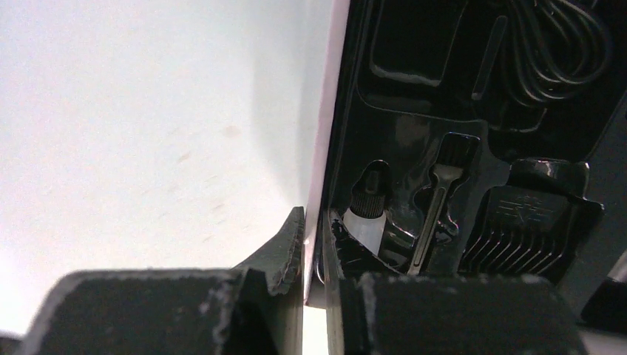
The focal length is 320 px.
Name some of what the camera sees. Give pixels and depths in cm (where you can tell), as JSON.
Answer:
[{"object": "thin brush", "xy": [442, 194], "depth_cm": 13.6}, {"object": "white box", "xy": [326, 111]}, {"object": "comb attachment", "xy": [543, 211], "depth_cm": 13.7}, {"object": "black insert", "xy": [414, 44], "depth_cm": 11.8}, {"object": "small bottle", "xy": [366, 208], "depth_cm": 14.1}, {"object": "hair-cutting tools", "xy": [517, 238], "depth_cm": 14.2}]

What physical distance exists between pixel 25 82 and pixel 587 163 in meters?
0.301

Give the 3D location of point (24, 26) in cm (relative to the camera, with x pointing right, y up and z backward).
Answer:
(-16.6, 8.6, -18.0)

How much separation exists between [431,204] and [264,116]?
0.351 ft

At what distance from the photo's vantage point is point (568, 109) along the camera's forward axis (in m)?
0.122

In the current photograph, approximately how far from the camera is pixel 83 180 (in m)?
0.220

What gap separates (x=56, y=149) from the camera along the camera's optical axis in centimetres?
21.2

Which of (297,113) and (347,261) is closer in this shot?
(347,261)

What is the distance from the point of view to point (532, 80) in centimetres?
11.8

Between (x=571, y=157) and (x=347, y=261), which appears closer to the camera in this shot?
(x=347, y=261)

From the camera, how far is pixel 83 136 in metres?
0.206

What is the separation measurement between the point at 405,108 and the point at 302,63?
0.241 feet

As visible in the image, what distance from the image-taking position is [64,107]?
0.198 meters

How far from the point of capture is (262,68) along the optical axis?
0.582ft

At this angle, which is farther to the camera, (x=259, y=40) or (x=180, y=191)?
(x=180, y=191)

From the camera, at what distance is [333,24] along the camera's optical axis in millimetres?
164

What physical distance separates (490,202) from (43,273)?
33.3 centimetres

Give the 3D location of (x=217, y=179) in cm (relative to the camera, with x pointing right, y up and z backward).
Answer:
(-6.5, 0.0, -20.9)
